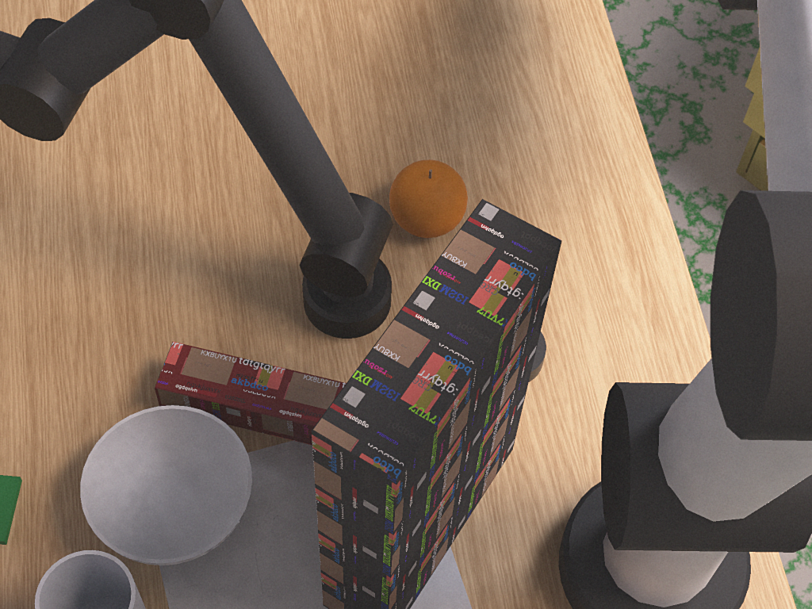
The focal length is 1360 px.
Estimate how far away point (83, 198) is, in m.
1.23
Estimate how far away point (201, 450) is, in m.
1.09
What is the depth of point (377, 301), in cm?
114.5
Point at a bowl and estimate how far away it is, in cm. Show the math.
Pixel: (166, 484)
Endpoints: (106, 544), (226, 424)
Apparent size = √((226 - 106)² + (544 - 424)²) = 170 px
True size ≈ 12.9 cm
Distance from the camera = focal length × true size / apparent size = 1360 × 12.9 / 170 = 103.2 cm
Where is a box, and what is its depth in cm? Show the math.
Pixel: (246, 392)
Endpoints: (240, 426), (256, 362)
Apparent size = √((256 - 240)² + (426 - 362)²) = 66 px
True size ≈ 5.4 cm
Distance from the camera = focal length × true size / apparent size = 1360 × 5.4 / 66 = 111.3 cm
